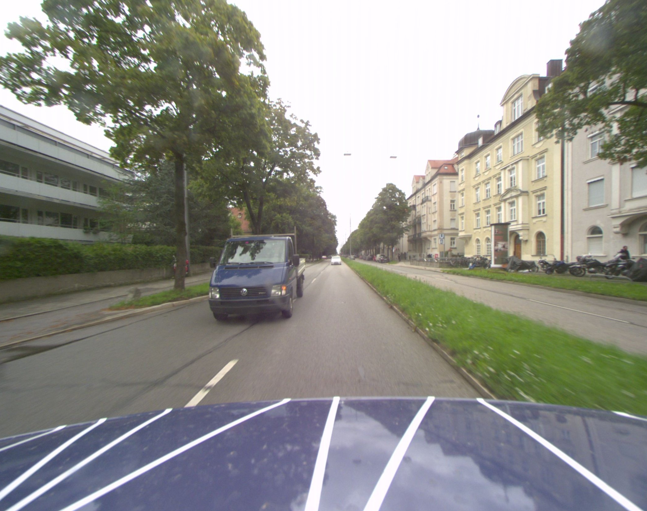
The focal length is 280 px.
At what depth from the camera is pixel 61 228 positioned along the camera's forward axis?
71.1 feet

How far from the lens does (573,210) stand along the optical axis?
22.1 meters

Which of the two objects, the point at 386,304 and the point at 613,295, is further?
the point at 613,295

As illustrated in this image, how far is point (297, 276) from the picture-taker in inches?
334

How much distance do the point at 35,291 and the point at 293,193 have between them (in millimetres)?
16633

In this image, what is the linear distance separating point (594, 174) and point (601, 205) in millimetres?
2408

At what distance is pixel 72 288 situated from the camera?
11.5 m

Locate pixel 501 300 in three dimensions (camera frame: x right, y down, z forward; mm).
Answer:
(6393, 1628, 9693)

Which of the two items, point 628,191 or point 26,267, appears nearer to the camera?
point 26,267

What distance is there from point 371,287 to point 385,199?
2252 inches

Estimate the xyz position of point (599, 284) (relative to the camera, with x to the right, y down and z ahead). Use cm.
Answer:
(1316, 139, 1263)

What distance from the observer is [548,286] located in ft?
41.2

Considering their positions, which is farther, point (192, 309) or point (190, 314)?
point (192, 309)

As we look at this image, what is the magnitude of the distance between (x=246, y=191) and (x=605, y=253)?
25.8 m

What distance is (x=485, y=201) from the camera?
3594 centimetres

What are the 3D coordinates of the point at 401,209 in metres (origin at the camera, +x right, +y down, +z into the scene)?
(17.59, -10.26, 61.30)

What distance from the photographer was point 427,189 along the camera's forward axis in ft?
198

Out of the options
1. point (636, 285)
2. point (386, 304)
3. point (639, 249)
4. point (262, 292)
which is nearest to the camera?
point (262, 292)

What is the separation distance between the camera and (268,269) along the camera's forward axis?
6971mm

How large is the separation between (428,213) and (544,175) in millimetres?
31083

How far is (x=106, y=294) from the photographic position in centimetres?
1202

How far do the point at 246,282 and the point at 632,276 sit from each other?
1853cm

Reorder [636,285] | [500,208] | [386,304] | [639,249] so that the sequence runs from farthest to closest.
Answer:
[500,208] → [639,249] → [636,285] → [386,304]
